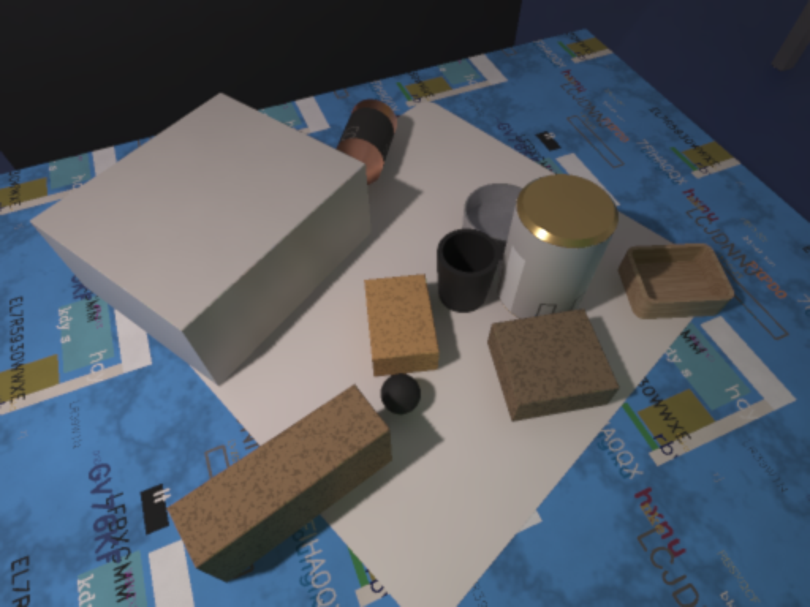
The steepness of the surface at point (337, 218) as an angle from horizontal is 90 degrees.
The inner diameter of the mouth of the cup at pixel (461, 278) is 4.2 cm.
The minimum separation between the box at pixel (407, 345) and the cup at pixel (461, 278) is 1.0 cm.
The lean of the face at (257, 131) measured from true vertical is 90 degrees.
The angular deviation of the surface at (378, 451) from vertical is 0 degrees.
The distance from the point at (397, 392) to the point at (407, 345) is 4.0 cm.
